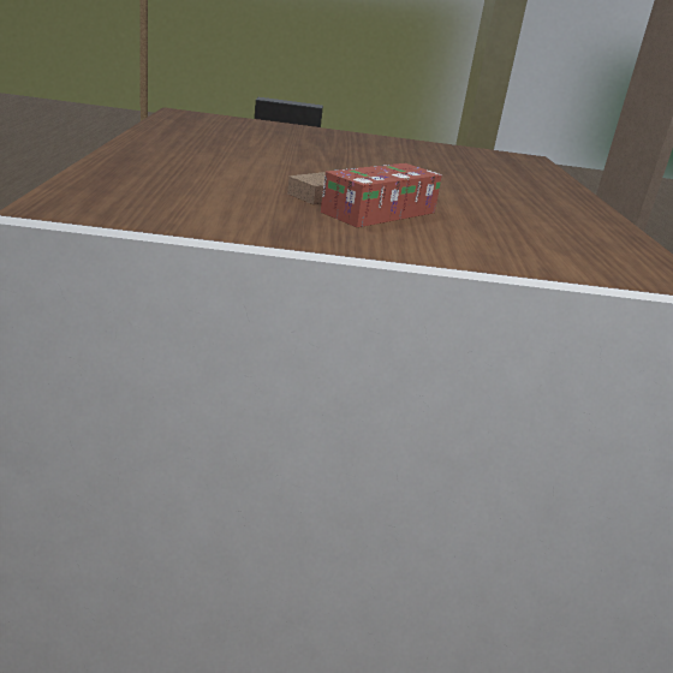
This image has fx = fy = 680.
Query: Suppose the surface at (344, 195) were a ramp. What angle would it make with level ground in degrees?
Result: 90
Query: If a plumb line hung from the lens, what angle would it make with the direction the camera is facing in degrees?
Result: 64
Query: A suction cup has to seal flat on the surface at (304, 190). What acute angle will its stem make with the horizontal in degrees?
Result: 1
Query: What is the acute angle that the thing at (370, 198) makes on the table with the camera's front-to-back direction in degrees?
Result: 42
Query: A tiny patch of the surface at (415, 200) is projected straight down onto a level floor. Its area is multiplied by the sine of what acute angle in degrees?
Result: 0
